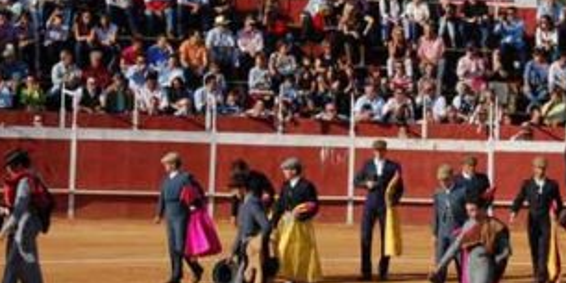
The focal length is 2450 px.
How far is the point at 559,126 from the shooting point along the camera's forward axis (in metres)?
40.2

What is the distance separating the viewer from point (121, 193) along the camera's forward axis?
40357 mm

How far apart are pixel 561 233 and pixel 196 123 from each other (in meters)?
6.38

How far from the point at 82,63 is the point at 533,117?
26.0 feet

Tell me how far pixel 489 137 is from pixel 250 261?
1558 centimetres

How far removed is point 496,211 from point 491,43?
5.42 m

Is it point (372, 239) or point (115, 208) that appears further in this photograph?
point (115, 208)

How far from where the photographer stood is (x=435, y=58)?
4293 centimetres

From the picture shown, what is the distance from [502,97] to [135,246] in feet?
29.0

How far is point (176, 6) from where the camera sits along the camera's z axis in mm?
44335

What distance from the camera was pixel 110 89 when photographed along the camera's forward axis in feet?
133

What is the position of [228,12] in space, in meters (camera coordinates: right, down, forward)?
(-0.98, -2.34, 44.38)

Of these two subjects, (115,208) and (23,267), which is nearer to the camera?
(23,267)

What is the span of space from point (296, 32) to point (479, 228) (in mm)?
20666

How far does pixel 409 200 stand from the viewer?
132 ft

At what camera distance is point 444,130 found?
40139mm

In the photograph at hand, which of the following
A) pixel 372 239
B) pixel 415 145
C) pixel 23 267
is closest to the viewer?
pixel 23 267

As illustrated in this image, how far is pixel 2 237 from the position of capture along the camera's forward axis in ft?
89.1

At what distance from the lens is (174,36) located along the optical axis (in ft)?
144

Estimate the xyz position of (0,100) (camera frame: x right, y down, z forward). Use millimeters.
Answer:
(-4568, -662, 40052)

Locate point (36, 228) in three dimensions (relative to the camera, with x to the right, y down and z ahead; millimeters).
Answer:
(-2681, 944, 26857)

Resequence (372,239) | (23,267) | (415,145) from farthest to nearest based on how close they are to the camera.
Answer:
1. (415,145)
2. (372,239)
3. (23,267)

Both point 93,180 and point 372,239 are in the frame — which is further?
point 93,180
